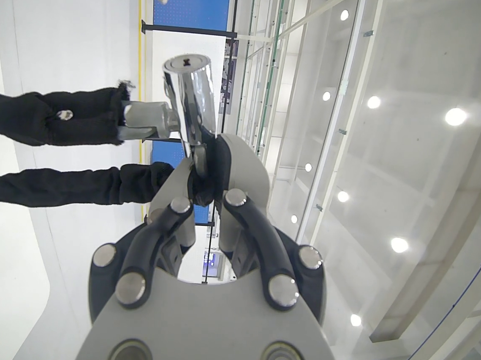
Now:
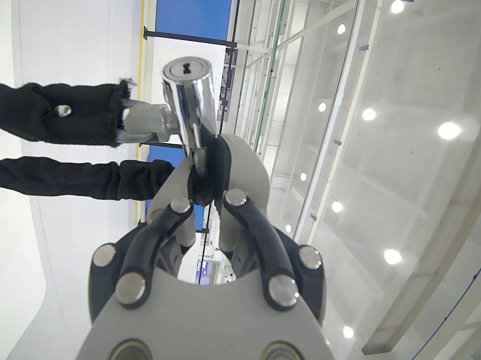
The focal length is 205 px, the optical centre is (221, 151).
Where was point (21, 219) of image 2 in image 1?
[20, 221]
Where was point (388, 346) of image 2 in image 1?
[396, 334]
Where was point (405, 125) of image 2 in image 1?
[412, 112]
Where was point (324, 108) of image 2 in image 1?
[328, 97]
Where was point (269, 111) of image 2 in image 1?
[272, 102]
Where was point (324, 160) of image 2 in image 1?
[329, 150]
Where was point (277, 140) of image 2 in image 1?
[281, 131]
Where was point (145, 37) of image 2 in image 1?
[144, 31]
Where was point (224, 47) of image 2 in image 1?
[224, 38]
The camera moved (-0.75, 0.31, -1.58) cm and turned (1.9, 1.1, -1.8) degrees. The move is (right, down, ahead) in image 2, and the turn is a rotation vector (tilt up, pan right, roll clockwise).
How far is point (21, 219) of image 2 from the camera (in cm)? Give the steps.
In image 1: (20, 221)
Lens distortion: too large to triangulate
Depth by eye ≈ 34.1 cm
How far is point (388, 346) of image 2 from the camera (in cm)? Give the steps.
In image 1: (396, 334)
Lens distortion: too large to triangulate
Depth by eye ≈ 369.3 cm
